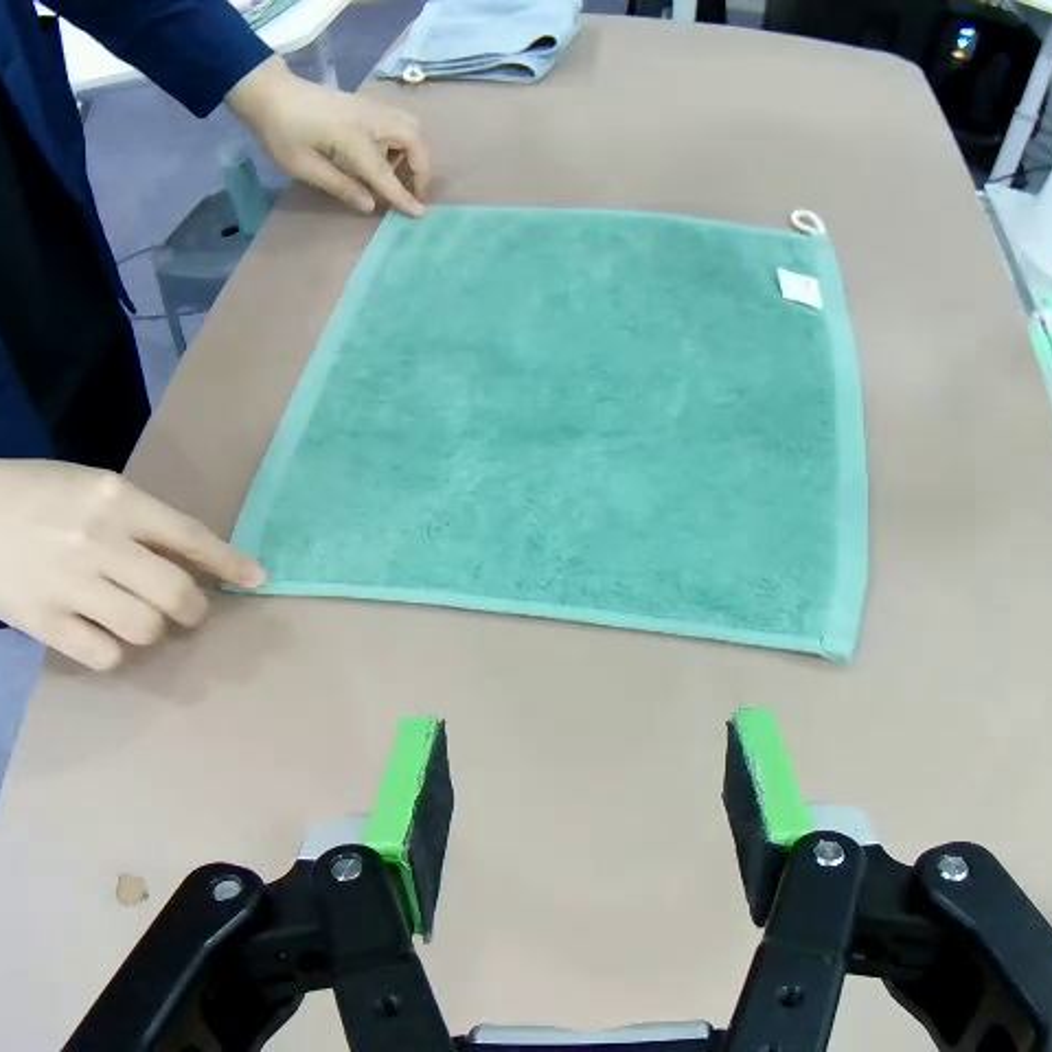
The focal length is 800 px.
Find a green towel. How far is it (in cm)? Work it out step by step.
Location: (562, 415)
Edges: (298, 384), (864, 450)
Span in the image = √((864 - 298)² + (450 - 384)²) = 570 px
Real span ≈ 35.2 cm
Depth = focal length × real span / span in the image = 800 × 35.2 / 570 = 49.4 cm
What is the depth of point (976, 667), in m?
0.382
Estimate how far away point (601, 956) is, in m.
0.312
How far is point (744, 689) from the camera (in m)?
0.377
